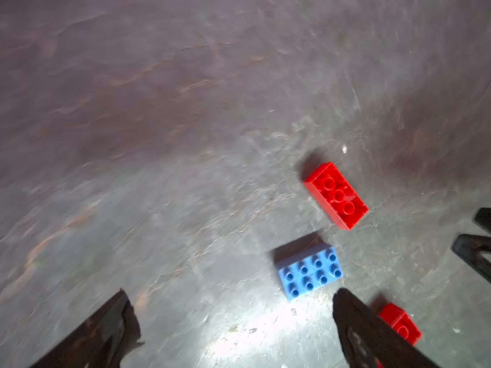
Is the studs-up blue brick at x=317, y=270 leftward or rightward of the gripper? Use a full sentence.
Answer: To line up with the studs-up blue brick at x=317, y=270, the gripper must shift right.
Forward gap along the gripper's pointing direction between gripper tips and the studs-up blue brick at x=317, y=270? Use a full sentence.
Answer: Along the gripper's pointing direction, the studs-up blue brick at x=317, y=270 lies ahead of the fingertips by 0.090 meters.
Report the distance the red lego brick at x=327, y=184 lies ahead of the fingertips along the gripper's heading. Use a full sentence.
Answer: The along-axis distance from the fingertips to the red lego brick at x=327, y=184 works out to 0.136 meters.
